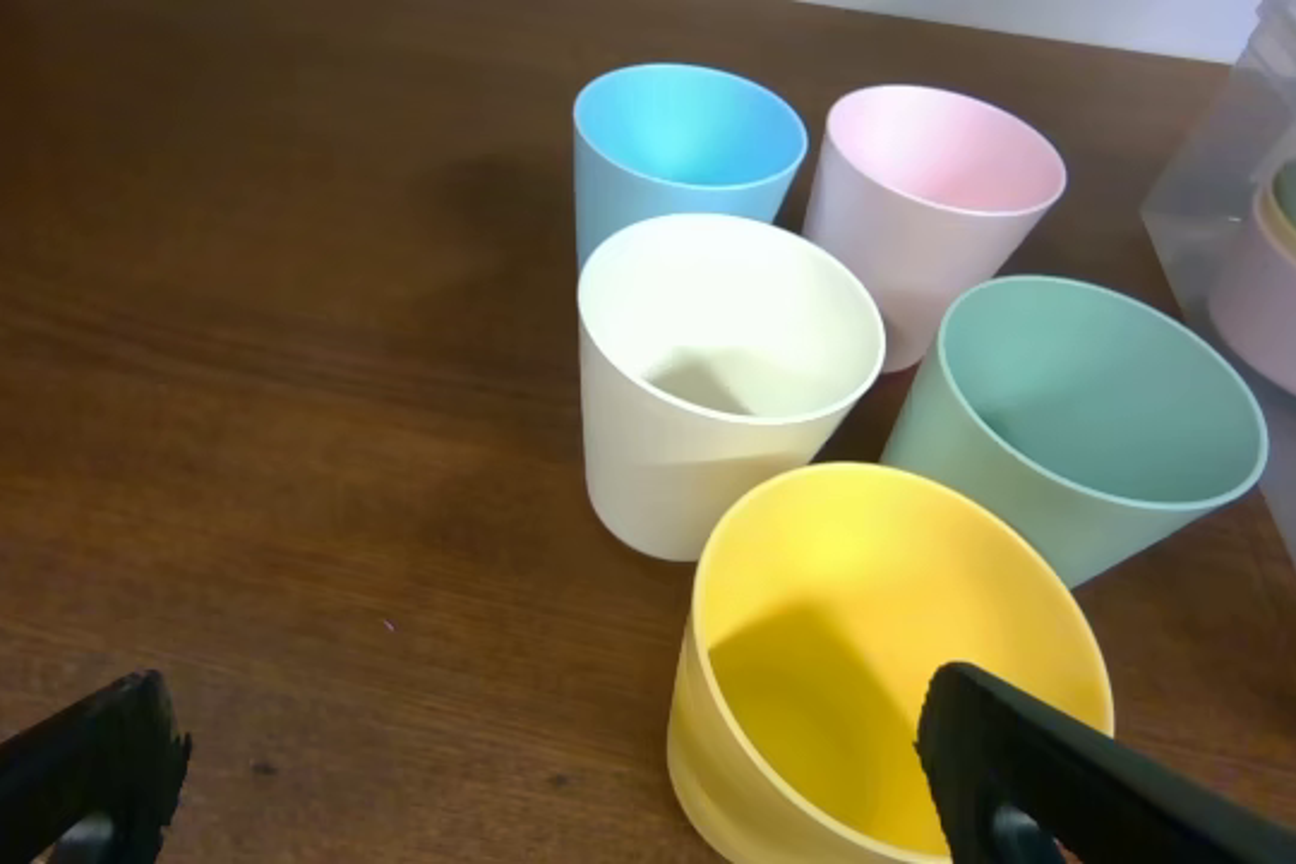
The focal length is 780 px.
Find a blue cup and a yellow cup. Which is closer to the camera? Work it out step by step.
Blue cup: pixel (687, 135), depth ≈ 28.5 cm
Yellow cup: pixel (870, 579), depth ≈ 18.4 cm
Compare the depths: 18.4 < 28.5
Closer: yellow cup
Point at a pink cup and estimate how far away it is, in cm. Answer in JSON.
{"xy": [910, 159], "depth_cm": 28.6}
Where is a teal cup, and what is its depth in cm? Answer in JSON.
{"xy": [1081, 418], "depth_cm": 23.1}
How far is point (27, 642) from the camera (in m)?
0.22
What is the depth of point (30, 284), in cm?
30.9
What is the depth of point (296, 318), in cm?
30.6
